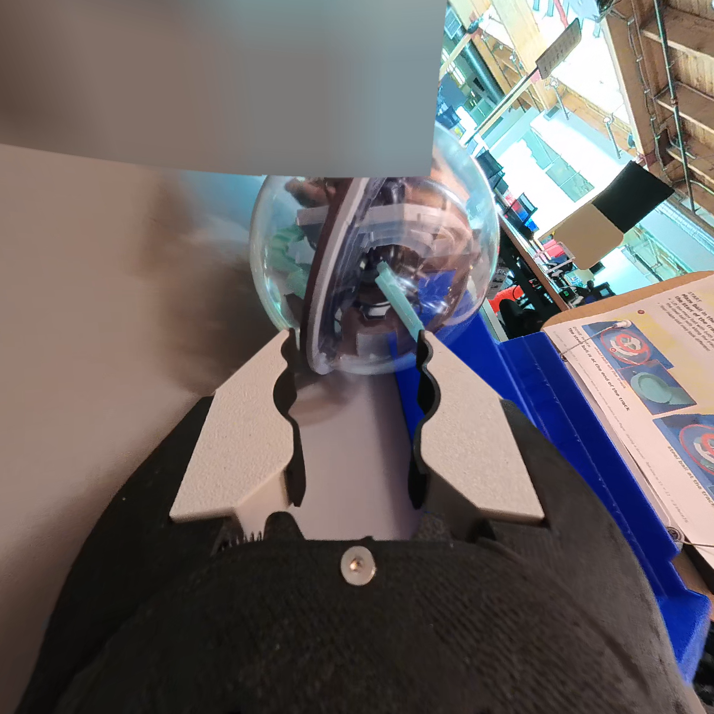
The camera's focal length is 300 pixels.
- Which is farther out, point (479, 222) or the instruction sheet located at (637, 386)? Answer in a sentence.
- Measured from the camera, the farther of point (479, 222) and the instruction sheet located at (637, 386) is the instruction sheet located at (637, 386).
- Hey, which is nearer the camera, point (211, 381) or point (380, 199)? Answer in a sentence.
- Between point (211, 381) and point (380, 199), the one closer to the camera is point (380, 199).
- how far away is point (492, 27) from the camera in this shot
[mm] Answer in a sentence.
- The range from the camera to point (492, 27) is 4912mm.
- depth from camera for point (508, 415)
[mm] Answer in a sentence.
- Point (508, 415) sits 85mm from the camera.
